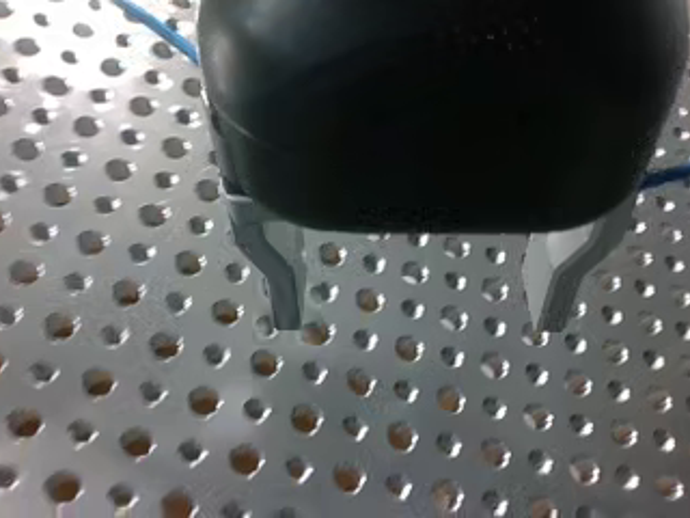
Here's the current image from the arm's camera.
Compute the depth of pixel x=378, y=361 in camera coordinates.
Around 7.9 inches.

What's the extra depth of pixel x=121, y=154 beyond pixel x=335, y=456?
Around 1.4 inches.

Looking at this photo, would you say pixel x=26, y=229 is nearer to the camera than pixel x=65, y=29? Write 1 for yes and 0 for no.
1

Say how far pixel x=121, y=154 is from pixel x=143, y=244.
Around 1.4 inches.

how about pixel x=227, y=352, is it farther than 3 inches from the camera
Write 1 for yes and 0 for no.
1

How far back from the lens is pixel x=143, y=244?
Around 8.0 inches.

